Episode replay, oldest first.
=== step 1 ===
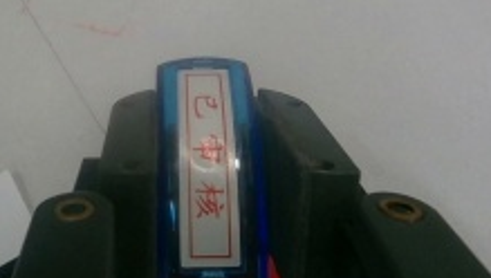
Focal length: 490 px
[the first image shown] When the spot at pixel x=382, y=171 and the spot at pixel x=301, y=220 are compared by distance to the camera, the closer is the spot at pixel x=301, y=220.
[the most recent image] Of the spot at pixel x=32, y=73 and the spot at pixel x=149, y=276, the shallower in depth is the spot at pixel x=149, y=276.
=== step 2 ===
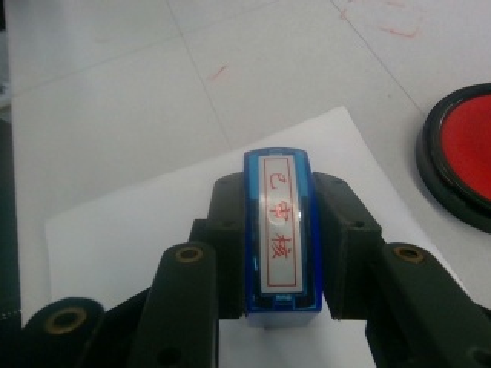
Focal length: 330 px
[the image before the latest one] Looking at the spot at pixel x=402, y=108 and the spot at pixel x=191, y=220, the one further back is the spot at pixel x=402, y=108.
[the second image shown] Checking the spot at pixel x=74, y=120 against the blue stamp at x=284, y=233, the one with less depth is the blue stamp at x=284, y=233.
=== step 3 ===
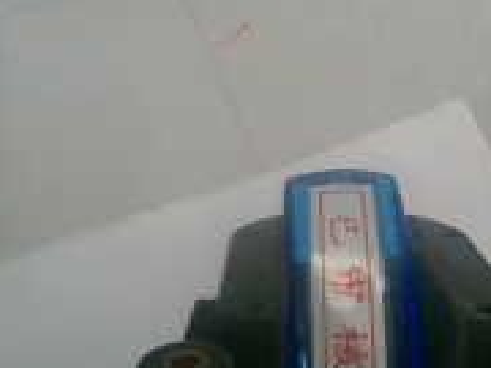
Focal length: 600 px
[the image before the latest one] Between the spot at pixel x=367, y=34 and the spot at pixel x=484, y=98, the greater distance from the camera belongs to the spot at pixel x=367, y=34.
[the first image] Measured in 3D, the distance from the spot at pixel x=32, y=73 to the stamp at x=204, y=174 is 4in.
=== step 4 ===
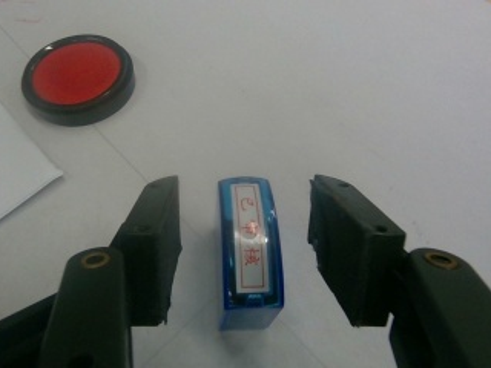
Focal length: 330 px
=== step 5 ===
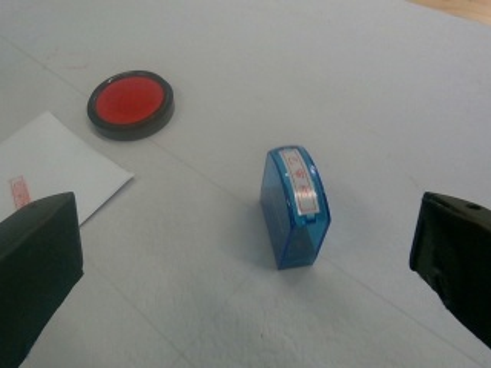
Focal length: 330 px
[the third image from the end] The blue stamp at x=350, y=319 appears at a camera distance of 3in.
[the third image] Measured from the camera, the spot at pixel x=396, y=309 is 3in away.
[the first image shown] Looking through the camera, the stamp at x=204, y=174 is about 3in away.
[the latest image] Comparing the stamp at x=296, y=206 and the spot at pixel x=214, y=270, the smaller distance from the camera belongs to the stamp at x=296, y=206.
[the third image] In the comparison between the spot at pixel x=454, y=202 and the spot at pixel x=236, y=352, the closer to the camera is the spot at pixel x=236, y=352.
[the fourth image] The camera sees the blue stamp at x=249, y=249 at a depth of 4in.
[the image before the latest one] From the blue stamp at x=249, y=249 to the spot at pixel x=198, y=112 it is 5in.
